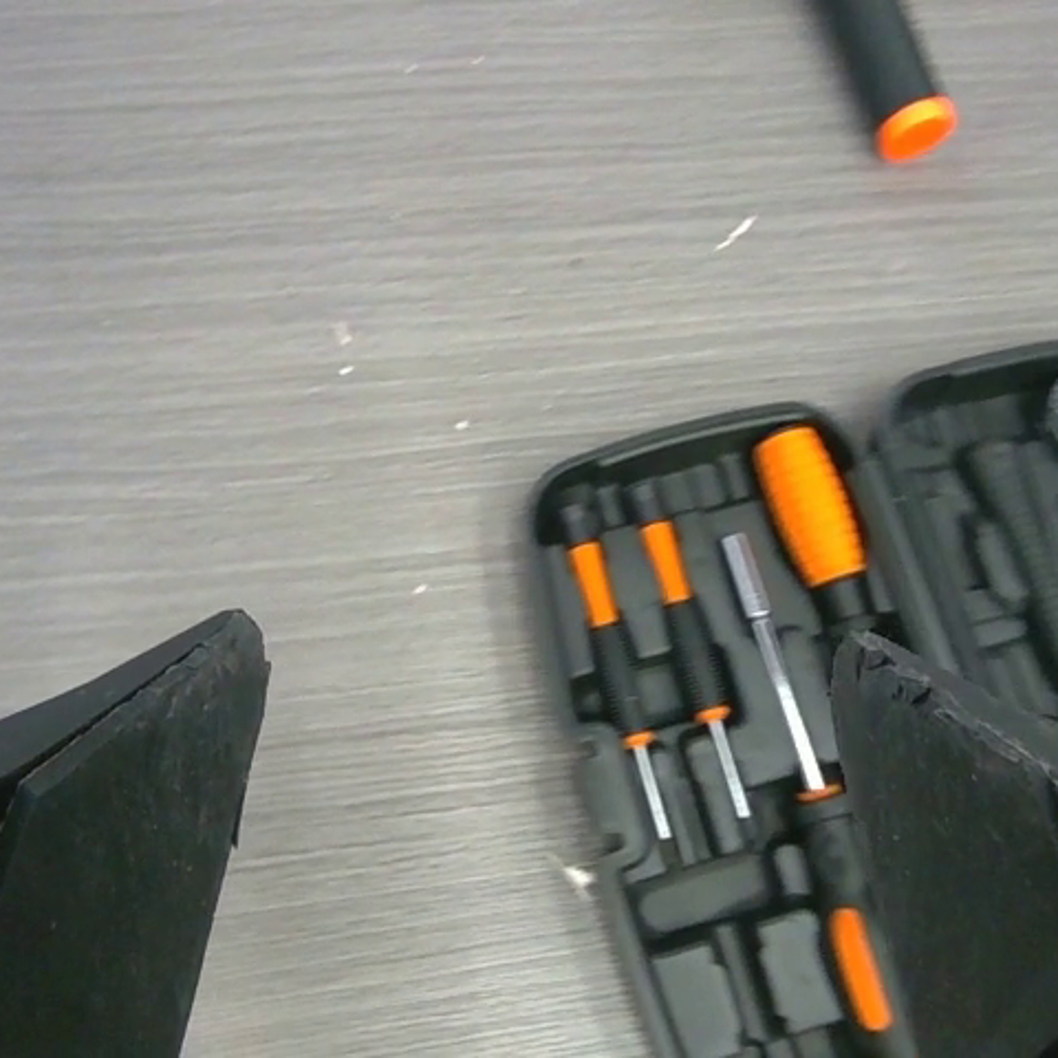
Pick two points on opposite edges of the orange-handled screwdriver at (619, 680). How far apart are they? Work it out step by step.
Actual size ≈ 12.8 cm
Edge pixels: (573, 504), (661, 841)
Size in pixels = √((661 − 573)² + (841 − 504)²) = 348 px
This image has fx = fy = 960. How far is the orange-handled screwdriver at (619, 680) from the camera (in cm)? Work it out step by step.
Distance = focal length × actual size ÷ size in pixels = 960 × 12.8 ÷ 348 = 35.3 cm
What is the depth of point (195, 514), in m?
0.39
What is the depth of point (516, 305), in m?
0.42
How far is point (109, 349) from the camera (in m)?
0.40
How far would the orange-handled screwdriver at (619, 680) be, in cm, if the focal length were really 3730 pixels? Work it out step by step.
Distance = focal length × actual size ÷ size in pixels = 3730 × 12.8 ÷ 348 = 137.2 cm
